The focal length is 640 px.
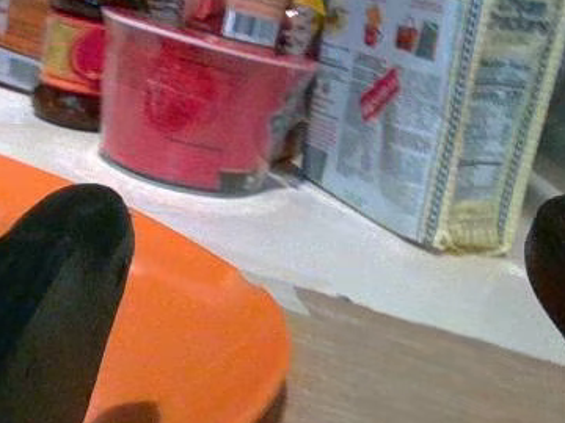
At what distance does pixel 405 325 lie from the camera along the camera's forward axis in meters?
0.260

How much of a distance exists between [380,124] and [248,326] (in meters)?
0.219

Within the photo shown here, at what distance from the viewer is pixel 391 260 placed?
0.334 meters

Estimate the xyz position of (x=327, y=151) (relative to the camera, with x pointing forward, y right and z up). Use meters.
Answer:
(0.430, 0.031, 0.042)

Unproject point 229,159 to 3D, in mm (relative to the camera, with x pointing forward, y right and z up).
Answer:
(355, -30, 30)

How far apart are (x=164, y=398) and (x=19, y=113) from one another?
1.060ft

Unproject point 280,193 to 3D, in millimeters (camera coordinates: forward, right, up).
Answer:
(405, -2, 12)

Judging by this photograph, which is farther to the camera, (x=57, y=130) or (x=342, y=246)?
(x=57, y=130)

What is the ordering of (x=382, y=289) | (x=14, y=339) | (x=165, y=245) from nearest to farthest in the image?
(x=14, y=339) < (x=165, y=245) < (x=382, y=289)

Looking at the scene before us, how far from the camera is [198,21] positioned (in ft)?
1.084

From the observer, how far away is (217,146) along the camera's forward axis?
0.348 m

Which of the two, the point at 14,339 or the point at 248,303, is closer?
the point at 14,339

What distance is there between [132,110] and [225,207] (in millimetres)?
75

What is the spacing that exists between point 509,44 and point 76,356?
1.043ft

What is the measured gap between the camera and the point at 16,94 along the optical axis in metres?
0.467

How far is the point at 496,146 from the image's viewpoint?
1.185 feet

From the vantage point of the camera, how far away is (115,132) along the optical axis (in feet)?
1.174

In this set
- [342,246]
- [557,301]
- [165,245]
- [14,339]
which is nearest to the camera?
[14,339]

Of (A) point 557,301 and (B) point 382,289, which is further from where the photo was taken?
(B) point 382,289

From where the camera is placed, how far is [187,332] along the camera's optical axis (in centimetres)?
19.1

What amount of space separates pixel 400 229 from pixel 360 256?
0.055 m

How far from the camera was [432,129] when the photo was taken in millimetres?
346

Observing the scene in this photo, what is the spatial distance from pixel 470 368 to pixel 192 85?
19.6 centimetres
